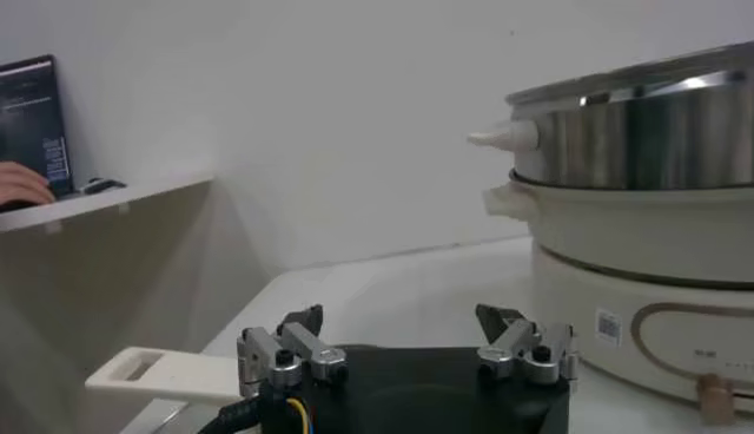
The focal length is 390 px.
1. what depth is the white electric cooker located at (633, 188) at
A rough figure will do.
About 233 millimeters
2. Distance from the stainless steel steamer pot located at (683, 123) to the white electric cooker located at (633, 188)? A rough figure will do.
About 43 millimeters
